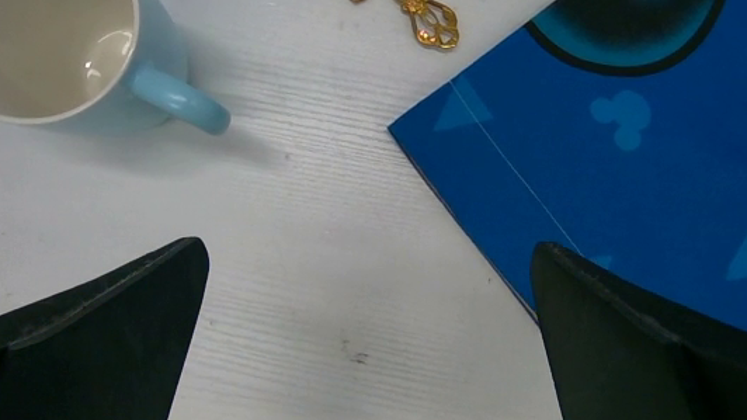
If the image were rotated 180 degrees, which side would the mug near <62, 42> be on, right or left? right
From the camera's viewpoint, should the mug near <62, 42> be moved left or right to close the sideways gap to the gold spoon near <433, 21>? right
